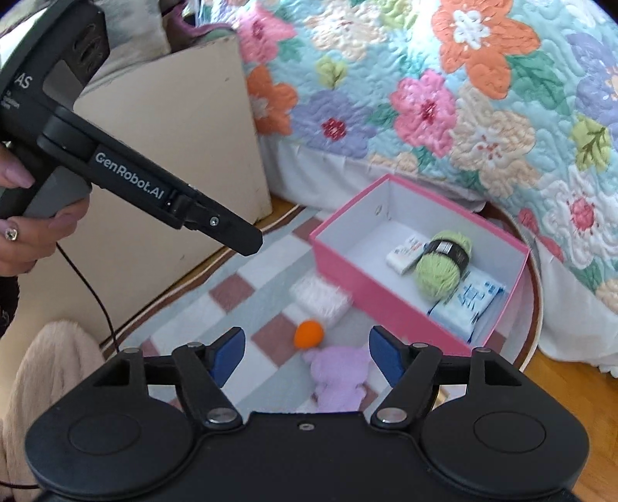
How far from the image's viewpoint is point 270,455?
4.6cm

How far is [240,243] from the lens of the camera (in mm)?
168

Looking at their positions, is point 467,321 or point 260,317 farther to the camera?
point 260,317

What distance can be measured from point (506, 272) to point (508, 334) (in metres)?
0.105

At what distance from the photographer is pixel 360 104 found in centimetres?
46.1

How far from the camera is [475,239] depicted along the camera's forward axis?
1.390 ft

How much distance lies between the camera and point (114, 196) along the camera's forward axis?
0.357 metres

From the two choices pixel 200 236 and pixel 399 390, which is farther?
pixel 200 236

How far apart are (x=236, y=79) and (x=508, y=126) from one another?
426 mm

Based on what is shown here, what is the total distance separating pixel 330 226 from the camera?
0.449m

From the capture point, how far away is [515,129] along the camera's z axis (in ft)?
0.862

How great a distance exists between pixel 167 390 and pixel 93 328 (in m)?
0.204

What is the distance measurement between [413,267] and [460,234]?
4.07 inches

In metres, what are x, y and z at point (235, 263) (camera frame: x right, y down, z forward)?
(-0.140, -0.007, 0.551)

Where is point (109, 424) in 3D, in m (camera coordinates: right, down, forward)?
(-0.045, 0.035, 0.046)

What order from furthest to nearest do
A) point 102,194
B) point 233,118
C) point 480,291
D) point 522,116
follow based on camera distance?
1. point 233,118
2. point 480,291
3. point 102,194
4. point 522,116

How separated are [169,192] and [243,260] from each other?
443mm

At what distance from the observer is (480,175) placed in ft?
1.226

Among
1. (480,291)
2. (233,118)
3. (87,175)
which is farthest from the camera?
(233,118)

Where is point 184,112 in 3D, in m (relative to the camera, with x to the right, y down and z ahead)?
(-0.193, -0.242, 0.375)

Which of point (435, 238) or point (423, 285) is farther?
point (435, 238)

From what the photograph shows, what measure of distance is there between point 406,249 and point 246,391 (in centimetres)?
35.7

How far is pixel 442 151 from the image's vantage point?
1.368ft
